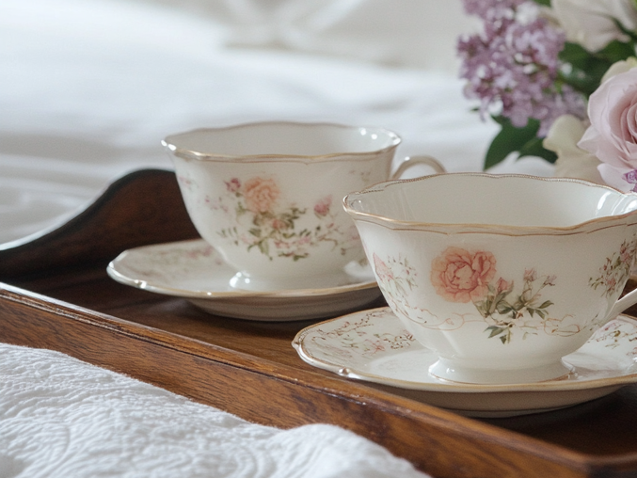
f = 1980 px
what depth is the porcelain teacup foot at (497, 374) at Answer: 28.2 inches
Length of the straight line joining the porcelain teacup foot at (497, 374) and the white saucer at (411, 363)? Answer: 1.5 inches
Can you tell how far the white saucer at (411, 363) is from the camera? Answer: 29.1 inches
Please determine how far apart the white teacup at (507, 265) and the scalloped cup rim at (489, 226) are. Answer: 0.6 inches
How far away from the viewer does the scalloped cup rim at (489, 226) sit? Answer: 27.4 inches
How much distance separates the camera from the white teacup at (507, 265)? Answer: 27.6 inches
